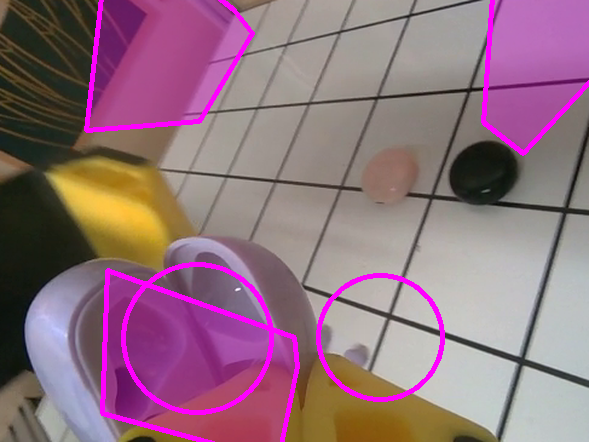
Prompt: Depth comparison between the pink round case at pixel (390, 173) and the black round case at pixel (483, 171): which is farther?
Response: The pink round case

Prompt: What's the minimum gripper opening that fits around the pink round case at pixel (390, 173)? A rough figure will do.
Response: Approx. 51 mm

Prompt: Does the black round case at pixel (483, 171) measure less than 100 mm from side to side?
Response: Yes

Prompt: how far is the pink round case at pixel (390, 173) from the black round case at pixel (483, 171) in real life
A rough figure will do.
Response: Approx. 81 mm

